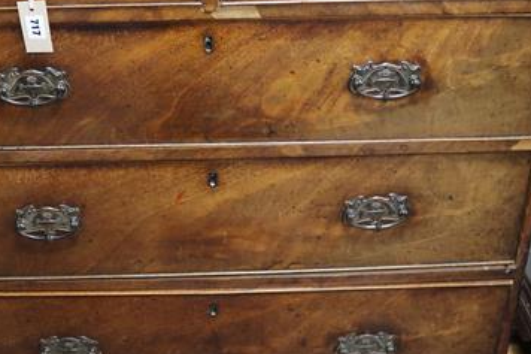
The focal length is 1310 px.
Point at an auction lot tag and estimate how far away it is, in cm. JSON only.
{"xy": [35, 26], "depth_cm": 170.0}
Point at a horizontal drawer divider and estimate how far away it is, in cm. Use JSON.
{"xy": [199, 153], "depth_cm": 180.8}
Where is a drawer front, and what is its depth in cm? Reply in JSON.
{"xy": [214, 82], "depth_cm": 175.9}
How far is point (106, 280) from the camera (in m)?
1.915
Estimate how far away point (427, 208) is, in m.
1.861
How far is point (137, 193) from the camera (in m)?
1.845
